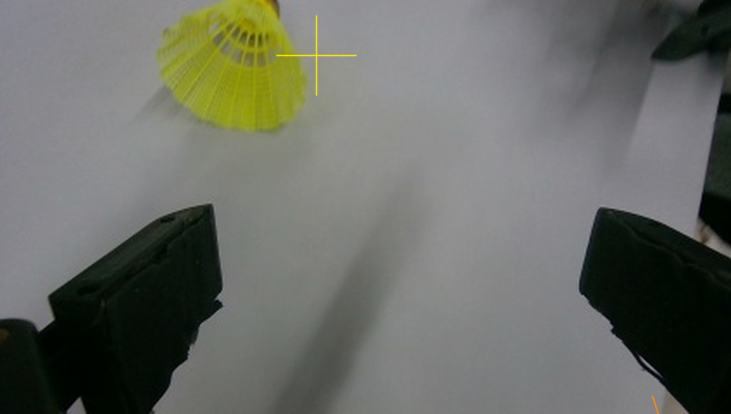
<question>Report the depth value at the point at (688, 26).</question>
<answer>It's 16.8 cm away.</answer>
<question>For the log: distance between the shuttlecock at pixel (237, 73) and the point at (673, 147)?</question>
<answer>I get 27.3 cm.</answer>
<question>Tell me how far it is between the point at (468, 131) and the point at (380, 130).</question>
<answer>5.3 cm</answer>
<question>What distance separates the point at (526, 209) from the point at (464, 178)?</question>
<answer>Looks like 3.9 cm.</answer>
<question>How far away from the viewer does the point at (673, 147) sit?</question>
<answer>I'd estimate 24.2 cm.</answer>
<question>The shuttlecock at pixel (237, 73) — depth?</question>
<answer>19.4 cm, roughly.</answer>
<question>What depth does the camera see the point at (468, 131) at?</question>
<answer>Approximately 21.8 cm.</answer>
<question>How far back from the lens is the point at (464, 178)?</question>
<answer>Somewhere near 20.9 cm.</answer>
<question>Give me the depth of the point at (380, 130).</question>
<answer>That's 20.8 cm.</answer>
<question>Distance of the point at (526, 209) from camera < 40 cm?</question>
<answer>yes</answer>
